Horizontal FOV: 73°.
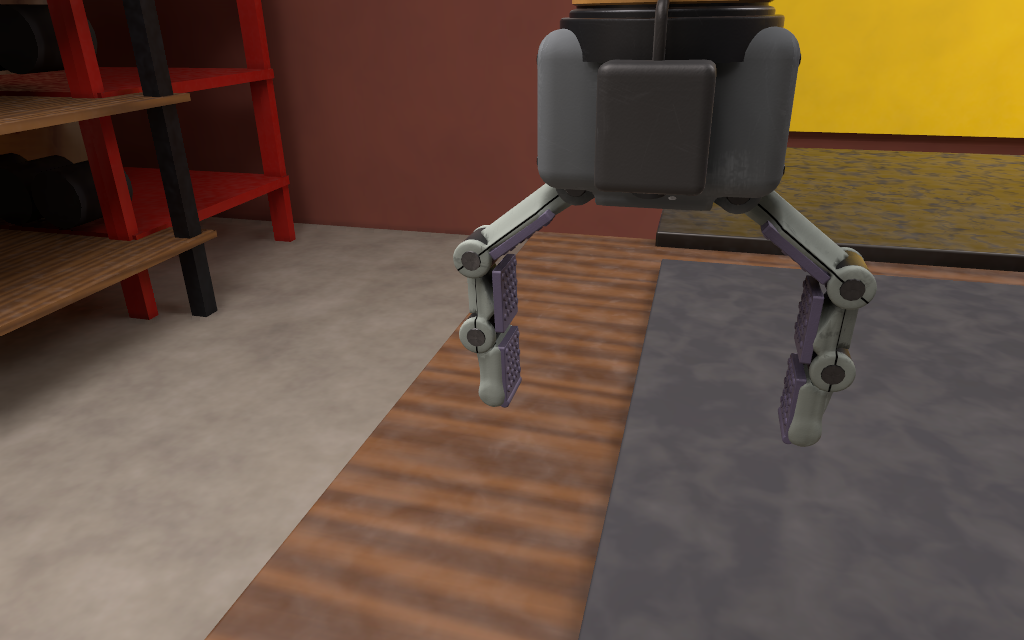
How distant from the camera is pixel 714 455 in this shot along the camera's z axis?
26.69 inches

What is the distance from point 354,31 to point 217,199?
4.190ft

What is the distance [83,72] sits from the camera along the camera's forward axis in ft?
9.029

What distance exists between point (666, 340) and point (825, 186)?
0.953 meters

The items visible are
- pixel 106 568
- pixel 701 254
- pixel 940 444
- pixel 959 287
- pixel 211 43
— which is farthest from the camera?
pixel 211 43

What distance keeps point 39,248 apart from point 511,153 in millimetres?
2390

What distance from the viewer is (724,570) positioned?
1.770ft

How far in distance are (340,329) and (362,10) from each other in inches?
79.09

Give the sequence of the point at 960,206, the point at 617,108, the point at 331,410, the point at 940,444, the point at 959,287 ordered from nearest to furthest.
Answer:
the point at 617,108, the point at 940,444, the point at 959,287, the point at 960,206, the point at 331,410

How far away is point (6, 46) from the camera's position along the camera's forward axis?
277.5cm

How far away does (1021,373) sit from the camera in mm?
820

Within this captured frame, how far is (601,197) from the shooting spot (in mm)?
229

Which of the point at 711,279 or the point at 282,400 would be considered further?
the point at 282,400

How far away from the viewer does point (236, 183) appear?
3943 mm

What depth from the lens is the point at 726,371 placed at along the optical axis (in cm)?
83.3

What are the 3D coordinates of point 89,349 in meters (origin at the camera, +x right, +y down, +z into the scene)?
(-1.784, 0.125, 2.917)

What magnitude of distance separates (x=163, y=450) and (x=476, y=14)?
2770mm

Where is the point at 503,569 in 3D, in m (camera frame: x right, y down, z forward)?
(-0.007, 0.205, 0.568)

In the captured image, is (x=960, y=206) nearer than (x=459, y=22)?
Yes

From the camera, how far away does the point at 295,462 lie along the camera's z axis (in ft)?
7.114

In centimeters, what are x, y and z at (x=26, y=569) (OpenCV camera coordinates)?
(-123.9, 63.7, 176.4)

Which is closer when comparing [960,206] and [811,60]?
[960,206]

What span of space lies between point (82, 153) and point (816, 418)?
557.7cm
